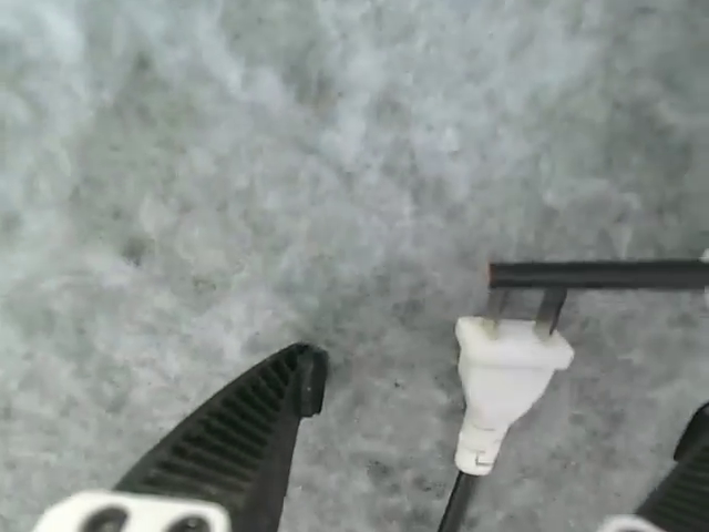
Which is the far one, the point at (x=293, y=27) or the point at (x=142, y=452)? The point at (x=142, y=452).
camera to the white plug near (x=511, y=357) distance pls Approximately 0.111 meters.
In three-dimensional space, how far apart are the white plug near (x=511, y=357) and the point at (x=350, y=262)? Approximately 0.041 meters.
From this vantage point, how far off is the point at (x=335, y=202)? Approximately 0.107 meters.
